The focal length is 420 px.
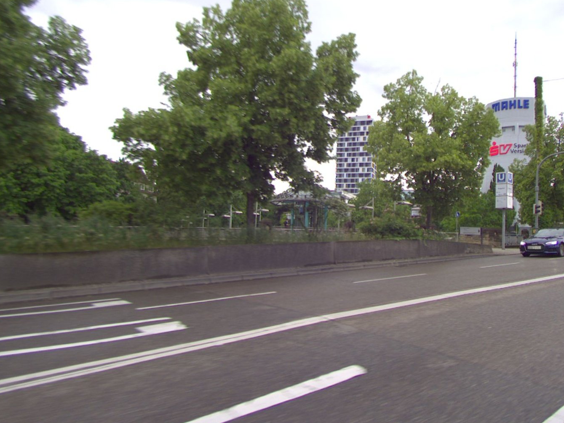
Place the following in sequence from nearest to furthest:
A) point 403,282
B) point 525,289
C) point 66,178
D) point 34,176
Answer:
point 525,289 < point 403,282 < point 34,176 < point 66,178

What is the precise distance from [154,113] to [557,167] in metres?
27.3

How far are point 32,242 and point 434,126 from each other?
17123mm

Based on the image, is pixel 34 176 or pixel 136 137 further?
pixel 34 176

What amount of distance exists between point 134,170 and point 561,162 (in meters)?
27.3

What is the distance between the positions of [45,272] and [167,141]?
14.0ft

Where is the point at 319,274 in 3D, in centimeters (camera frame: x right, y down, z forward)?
(123, 194, 1338)

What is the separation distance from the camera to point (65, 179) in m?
75.8

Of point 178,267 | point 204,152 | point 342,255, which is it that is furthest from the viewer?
point 342,255

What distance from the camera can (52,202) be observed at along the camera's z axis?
208 feet

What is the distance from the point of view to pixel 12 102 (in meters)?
11.1

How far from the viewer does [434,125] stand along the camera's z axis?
20.1 metres

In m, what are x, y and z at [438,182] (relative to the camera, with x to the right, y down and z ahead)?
(8.04, -1.44, 20.78)

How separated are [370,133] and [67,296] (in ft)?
59.4

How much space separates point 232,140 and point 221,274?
3.88m

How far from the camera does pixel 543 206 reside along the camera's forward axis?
24.3 metres

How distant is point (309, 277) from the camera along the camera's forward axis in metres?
12.4

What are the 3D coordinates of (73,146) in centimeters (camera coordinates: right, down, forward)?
(-3483, -1054, 7413)

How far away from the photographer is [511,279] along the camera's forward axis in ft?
32.6

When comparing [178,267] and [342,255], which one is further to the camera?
[342,255]

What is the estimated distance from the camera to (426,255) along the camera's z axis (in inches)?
721

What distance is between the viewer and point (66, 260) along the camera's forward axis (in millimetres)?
10890
